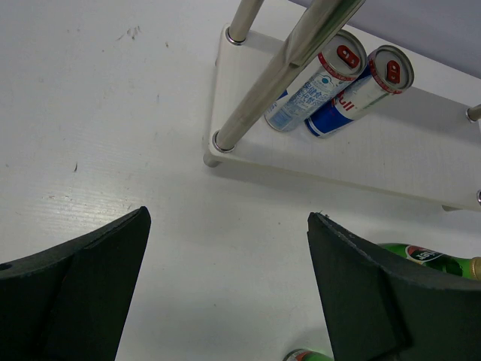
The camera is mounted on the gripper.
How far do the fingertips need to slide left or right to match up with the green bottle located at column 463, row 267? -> My estimate is 0.243 m right.
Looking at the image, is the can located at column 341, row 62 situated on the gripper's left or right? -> Should be right.
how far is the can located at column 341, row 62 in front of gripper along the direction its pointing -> 0.181 m more.
